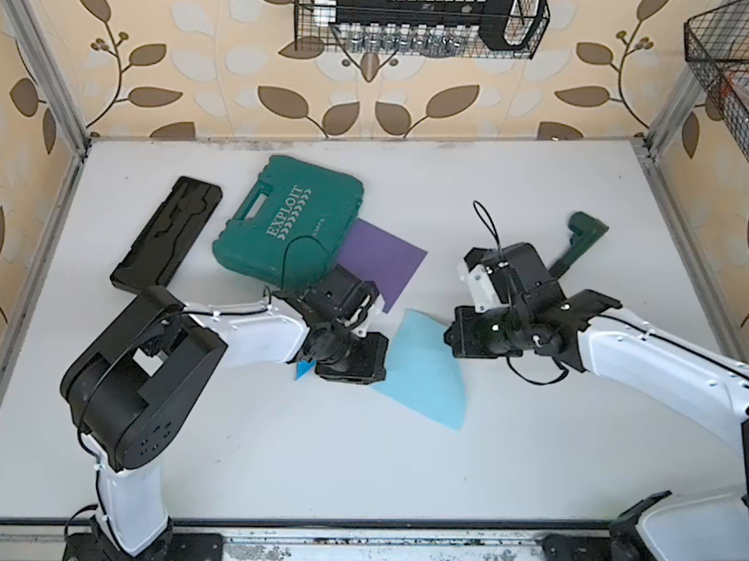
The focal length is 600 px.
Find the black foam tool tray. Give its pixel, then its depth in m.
(156, 257), 1.037 m
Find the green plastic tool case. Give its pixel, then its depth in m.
(291, 227), 1.029 m
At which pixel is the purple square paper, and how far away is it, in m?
(372, 253), 1.095 m
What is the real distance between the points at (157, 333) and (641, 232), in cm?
89.1
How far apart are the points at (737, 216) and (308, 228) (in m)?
0.733
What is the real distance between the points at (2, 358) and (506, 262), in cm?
81.7
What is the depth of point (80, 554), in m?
0.745
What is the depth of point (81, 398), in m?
0.497
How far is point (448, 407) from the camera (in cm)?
87.7
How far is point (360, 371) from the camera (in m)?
0.820
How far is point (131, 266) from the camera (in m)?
1.021
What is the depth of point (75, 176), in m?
1.251
